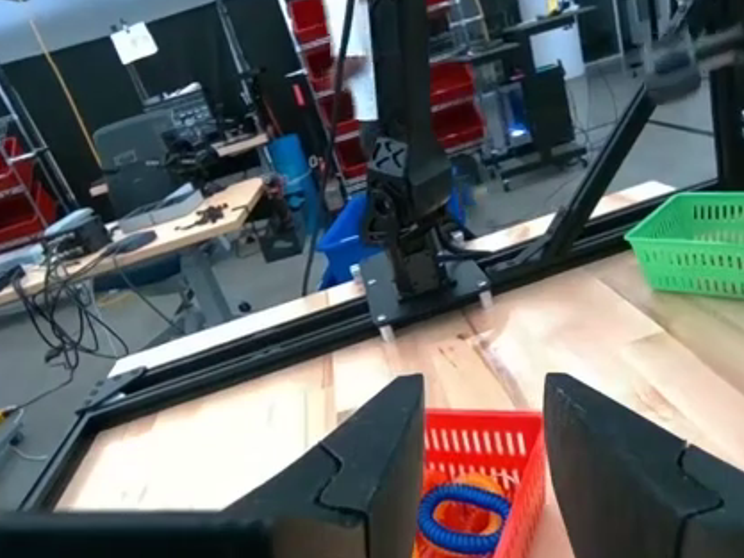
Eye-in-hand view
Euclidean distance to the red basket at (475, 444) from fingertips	0.244m
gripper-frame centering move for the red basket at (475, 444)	0.013m right; 0.142m down
